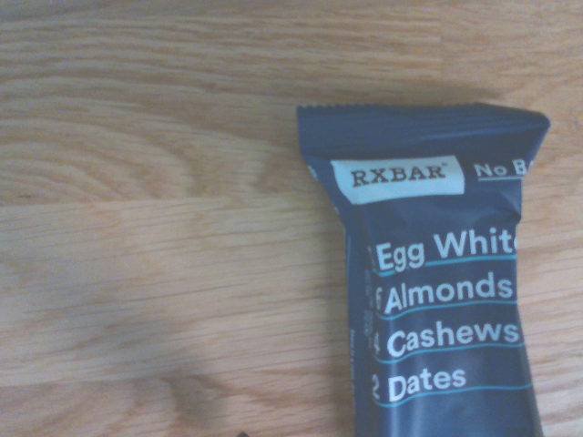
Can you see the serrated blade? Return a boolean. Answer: false
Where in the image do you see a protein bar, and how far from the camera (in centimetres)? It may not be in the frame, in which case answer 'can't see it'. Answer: (437, 291), 14 cm
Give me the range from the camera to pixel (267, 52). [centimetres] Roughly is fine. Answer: around 16 cm
